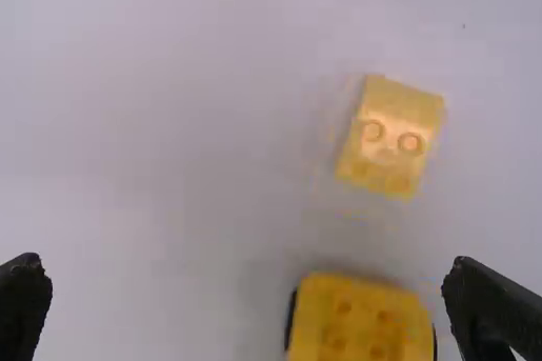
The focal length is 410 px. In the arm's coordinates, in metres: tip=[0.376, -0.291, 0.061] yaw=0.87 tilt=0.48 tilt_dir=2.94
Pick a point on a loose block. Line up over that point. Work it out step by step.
Loose block: at (392, 137)
Where the gripper would land: (294, 200)
Error right in the picture ≈ 0.038 m
Error up in the picture ≈ 0.029 m
Picture right, in the arm's axes = (cos(yaw), sin(yaw)) = (cos(0.87), sin(0.87)) = (0.645, 0.764)
Picture up, in the arm's axes = (-sin(yaw), cos(yaw)) = (-0.764, 0.645)
Move = error right × picture right + error up × picture up = 0.038 × (0.645, 0.764) + 0.029 × (-0.764, 0.645) = (0.002, 0.048) m
Target = tip + move = (0.376, -0.291) + (0.002, 0.048) = (0.378, -0.243) m
Distance to move = √(0.002² + 0.048²) = 0.048 m
Lined up to begin with (within 0.02 m)? 0.048 ≥ 0.02, so no
